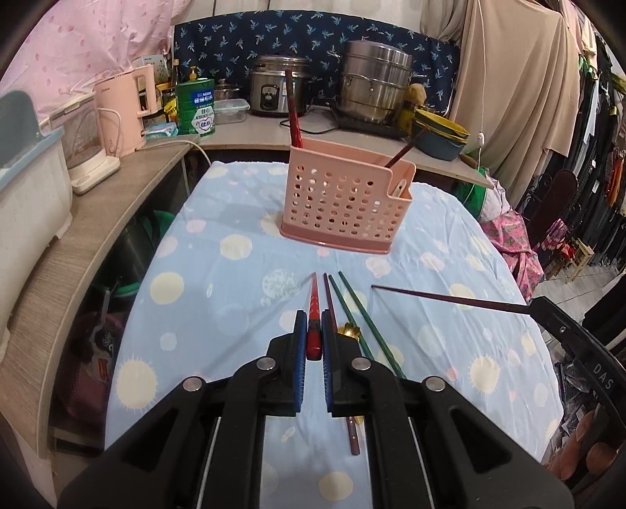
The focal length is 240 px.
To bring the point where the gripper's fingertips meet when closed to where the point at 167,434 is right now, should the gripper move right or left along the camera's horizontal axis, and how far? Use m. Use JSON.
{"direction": "left", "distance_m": 0.040}

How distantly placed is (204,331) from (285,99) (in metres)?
0.846

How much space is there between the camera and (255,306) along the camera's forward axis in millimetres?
283

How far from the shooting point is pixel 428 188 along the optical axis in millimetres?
610

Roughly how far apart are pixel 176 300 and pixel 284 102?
0.812 meters

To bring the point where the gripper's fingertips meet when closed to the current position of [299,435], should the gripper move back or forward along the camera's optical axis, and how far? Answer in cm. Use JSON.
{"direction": "forward", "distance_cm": 5.6}

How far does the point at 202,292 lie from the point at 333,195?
215 mm

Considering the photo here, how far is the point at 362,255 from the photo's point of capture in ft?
1.223

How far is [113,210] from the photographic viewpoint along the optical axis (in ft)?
1.014

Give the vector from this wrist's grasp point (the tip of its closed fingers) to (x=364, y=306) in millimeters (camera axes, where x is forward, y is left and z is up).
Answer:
(176, -67, -34)

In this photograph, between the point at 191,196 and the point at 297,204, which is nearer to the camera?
the point at 297,204

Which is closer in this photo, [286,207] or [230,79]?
[286,207]

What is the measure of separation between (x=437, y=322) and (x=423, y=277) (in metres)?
0.082

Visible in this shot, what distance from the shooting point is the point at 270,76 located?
695 millimetres

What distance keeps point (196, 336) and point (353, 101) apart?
2.834 ft

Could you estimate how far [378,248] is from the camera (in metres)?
0.380

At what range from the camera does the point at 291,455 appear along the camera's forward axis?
0.171 meters

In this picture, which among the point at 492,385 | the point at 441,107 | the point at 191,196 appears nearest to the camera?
the point at 492,385

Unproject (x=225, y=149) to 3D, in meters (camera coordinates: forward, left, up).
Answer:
(0.610, 0.250, 0.298)

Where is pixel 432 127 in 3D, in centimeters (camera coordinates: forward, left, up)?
(68.6, -41.5, 44.2)

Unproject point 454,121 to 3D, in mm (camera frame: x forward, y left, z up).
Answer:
(938, -719, 679)

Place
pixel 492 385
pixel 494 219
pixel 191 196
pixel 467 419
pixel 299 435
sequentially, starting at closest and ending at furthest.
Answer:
pixel 467 419 < pixel 299 435 < pixel 492 385 < pixel 191 196 < pixel 494 219

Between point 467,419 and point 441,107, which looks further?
point 441,107

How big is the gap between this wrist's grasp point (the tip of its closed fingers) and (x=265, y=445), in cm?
16.2

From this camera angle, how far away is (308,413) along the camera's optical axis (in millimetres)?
205

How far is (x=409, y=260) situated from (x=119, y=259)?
648 mm

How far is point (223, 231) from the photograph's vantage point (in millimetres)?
358
